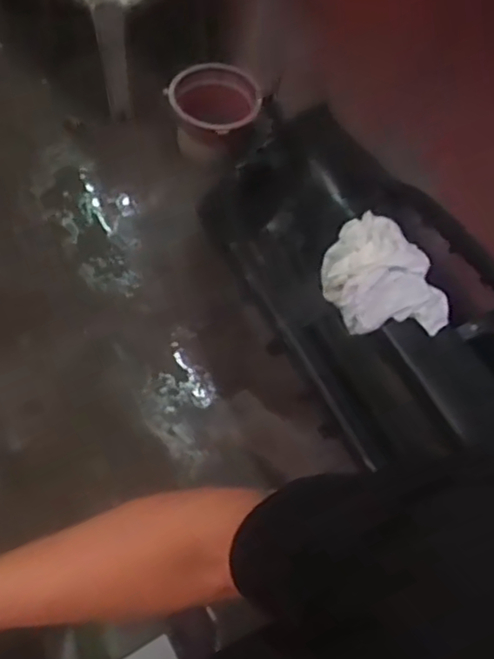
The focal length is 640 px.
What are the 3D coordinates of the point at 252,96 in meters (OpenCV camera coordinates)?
(0.015, -0.674, 1.865)

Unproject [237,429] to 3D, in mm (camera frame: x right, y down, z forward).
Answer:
(-23, 250, 1589)

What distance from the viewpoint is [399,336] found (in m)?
1.289

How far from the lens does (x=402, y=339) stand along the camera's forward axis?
1285mm

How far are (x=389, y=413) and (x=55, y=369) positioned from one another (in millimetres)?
796

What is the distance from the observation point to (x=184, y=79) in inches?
76.96

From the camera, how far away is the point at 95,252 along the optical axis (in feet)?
5.880

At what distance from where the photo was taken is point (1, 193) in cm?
186.9

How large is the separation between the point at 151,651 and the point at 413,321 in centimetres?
80.7

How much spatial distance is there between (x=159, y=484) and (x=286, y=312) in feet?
1.690

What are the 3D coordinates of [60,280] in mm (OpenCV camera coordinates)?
(-549, -143, 1843)

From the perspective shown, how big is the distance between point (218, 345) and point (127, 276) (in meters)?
0.318

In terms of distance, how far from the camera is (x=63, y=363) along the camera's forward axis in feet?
5.091

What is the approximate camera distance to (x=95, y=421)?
1533 millimetres

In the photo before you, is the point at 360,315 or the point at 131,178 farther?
the point at 131,178

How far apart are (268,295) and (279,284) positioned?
0.036 m

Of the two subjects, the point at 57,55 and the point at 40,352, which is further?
the point at 57,55

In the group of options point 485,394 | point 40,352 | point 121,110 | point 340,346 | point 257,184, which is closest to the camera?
point 485,394

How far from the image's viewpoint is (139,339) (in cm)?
187.8

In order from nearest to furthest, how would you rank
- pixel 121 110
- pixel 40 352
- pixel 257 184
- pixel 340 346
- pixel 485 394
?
pixel 485 394 → pixel 340 346 → pixel 40 352 → pixel 257 184 → pixel 121 110

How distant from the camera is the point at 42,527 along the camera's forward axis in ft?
4.806

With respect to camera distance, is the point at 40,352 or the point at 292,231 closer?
the point at 292,231

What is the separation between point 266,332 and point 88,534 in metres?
1.194
